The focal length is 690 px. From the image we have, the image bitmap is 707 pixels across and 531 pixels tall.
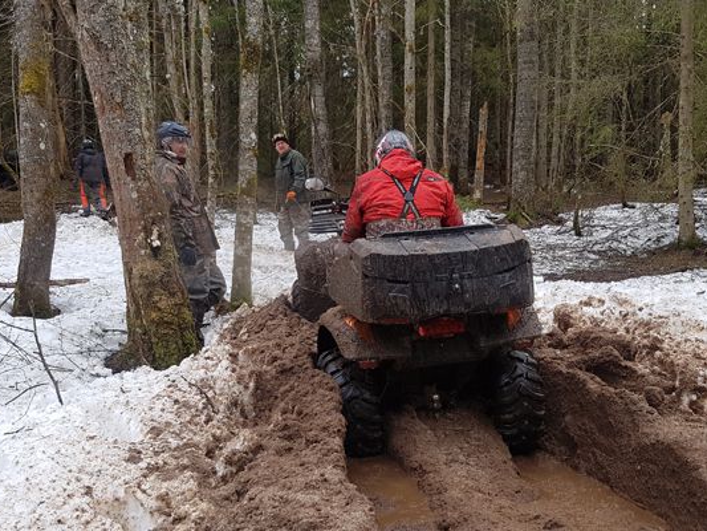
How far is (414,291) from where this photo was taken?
386 cm

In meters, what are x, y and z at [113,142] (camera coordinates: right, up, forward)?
(-2.06, 1.06, 5.93)

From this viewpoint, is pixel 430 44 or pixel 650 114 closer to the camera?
pixel 650 114

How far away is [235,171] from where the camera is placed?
1373 inches

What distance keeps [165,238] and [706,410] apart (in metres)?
4.58

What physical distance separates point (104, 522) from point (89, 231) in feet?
46.8

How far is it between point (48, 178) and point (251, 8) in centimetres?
318

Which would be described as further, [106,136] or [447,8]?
[447,8]

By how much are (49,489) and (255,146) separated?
5.37 metres

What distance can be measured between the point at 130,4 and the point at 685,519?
6.12m

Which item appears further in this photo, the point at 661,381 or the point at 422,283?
the point at 661,381

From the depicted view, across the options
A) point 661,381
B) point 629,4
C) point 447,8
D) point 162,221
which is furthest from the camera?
point 447,8

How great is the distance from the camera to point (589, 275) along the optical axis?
450 inches

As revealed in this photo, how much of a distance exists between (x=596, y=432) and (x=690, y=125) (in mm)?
9167

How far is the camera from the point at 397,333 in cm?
435

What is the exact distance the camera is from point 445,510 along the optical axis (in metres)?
3.69

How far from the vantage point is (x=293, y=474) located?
3.60 metres

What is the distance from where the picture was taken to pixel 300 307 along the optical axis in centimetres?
681

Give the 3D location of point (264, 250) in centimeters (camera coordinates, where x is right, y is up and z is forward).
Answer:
(-185, 32, 1434)

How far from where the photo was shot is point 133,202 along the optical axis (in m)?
6.01

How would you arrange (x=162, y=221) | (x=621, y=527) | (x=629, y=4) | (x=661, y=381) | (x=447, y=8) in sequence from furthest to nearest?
1. (x=447, y=8)
2. (x=629, y=4)
3. (x=162, y=221)
4. (x=661, y=381)
5. (x=621, y=527)

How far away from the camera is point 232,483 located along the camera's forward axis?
12.1 ft

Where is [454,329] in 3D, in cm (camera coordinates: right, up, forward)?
(61, -39, 418)
